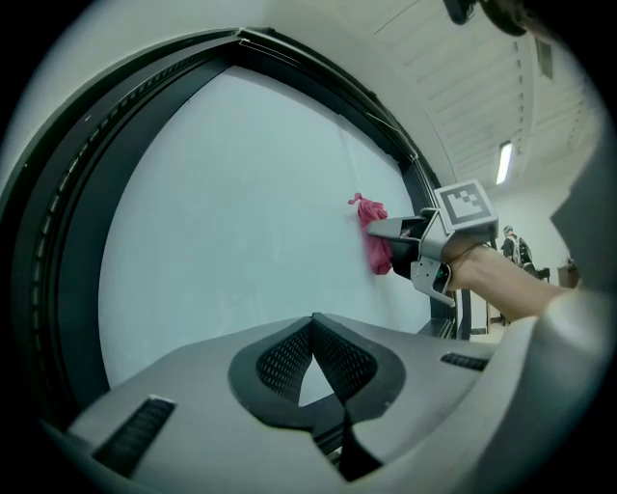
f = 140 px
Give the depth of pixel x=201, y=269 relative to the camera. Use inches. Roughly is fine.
roughly 5 in
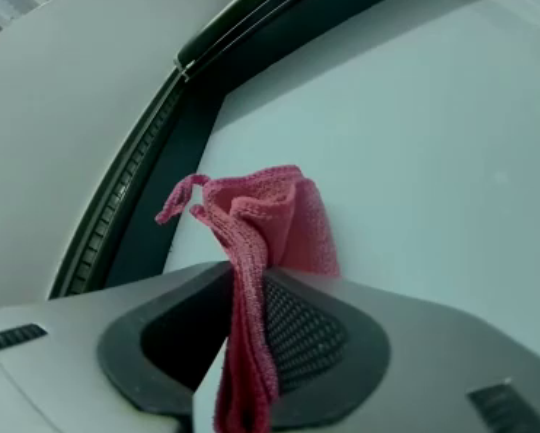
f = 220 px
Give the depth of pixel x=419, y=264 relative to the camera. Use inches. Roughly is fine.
roughly 4 in
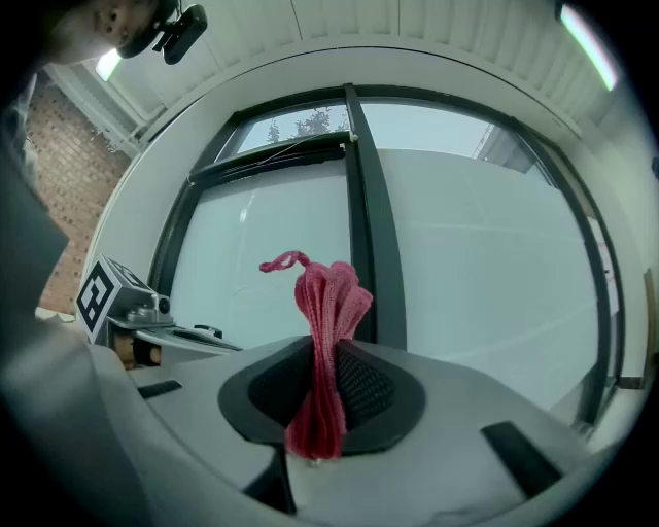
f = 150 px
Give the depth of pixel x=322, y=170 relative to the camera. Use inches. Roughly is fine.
roughly 22 in
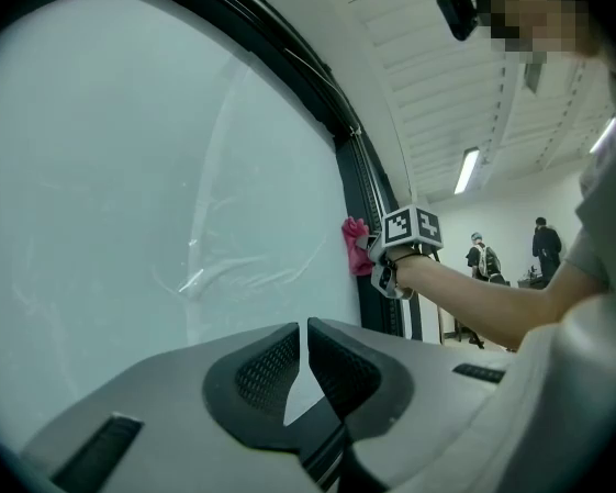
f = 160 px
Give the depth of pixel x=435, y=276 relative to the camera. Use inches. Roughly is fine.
roughly 9 in
